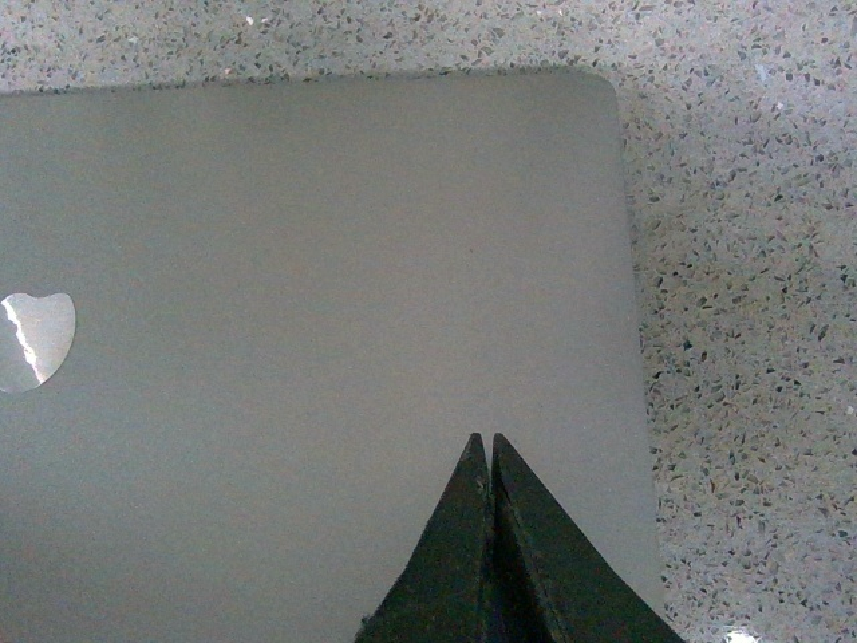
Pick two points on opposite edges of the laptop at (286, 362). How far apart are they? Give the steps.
Physical size ≈ 20.0 cm
Endpoints: (53, 374), (638, 346)
Size in pixels = √((638 - 53)² + (374 - 346)²) = 586 px
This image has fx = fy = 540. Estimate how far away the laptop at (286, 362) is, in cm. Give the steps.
Distance = focal length · physical size / size in pixels = 540 · 20.0 / 586 = 18.4 cm
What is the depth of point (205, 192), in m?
0.186
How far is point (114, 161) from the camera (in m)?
0.194
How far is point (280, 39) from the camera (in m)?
0.195
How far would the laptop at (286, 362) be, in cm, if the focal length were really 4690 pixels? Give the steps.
Distance = focal length · physical size / size in pixels = 4690 · 20.0 / 586 = 160.1 cm
